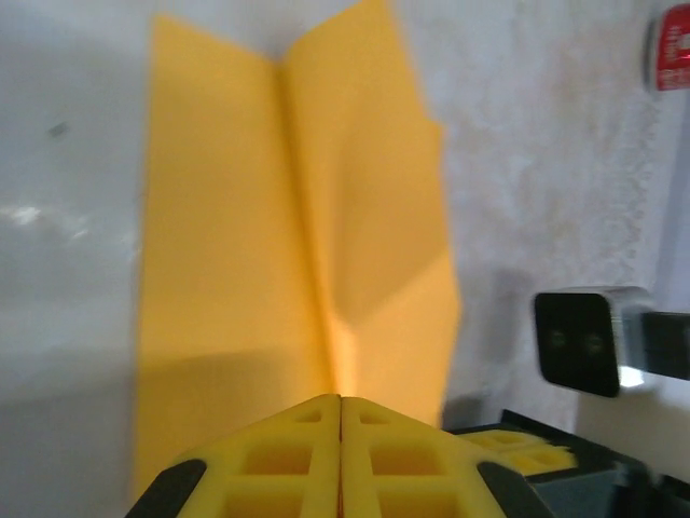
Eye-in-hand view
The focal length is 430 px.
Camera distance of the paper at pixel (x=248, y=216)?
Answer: The camera is 96 mm from the paper at pixel (x=248, y=216).
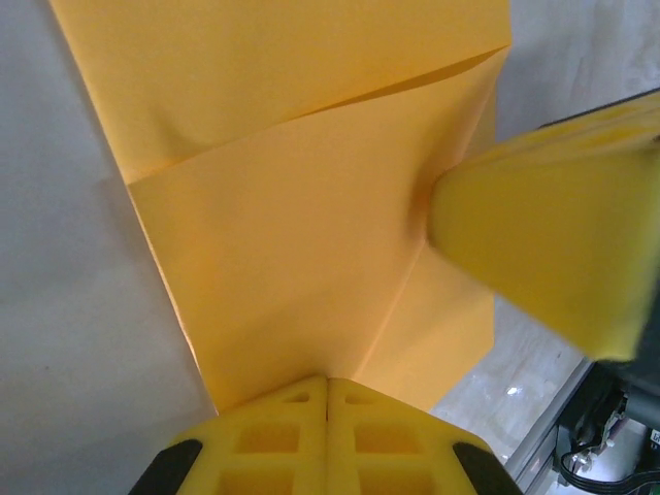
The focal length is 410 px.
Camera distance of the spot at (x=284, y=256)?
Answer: The camera is 74 mm from the spot at (x=284, y=256).
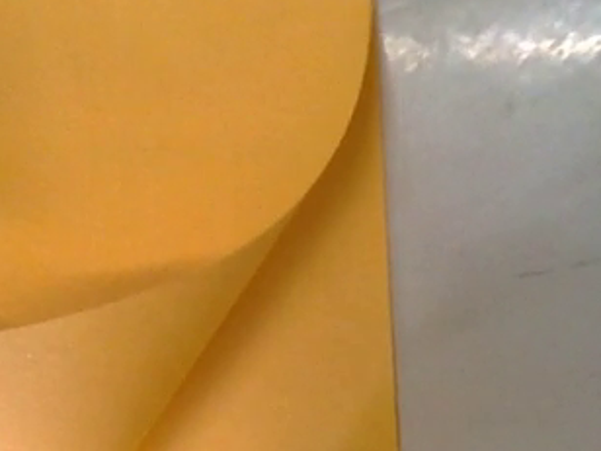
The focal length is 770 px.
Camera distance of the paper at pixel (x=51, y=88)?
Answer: The camera is 86 mm from the paper at pixel (x=51, y=88).
